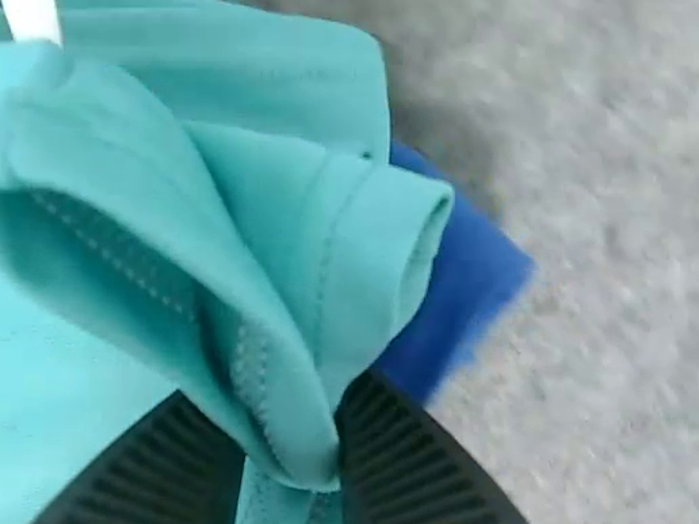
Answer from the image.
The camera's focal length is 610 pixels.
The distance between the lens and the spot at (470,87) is 180 millimeters.
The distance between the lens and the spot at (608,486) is 204 millimeters.
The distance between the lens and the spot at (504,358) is 196 millimeters.
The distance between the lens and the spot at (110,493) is 86 millimeters.
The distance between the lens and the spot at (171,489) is 90 millimeters.
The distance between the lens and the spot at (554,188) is 185 millimeters.
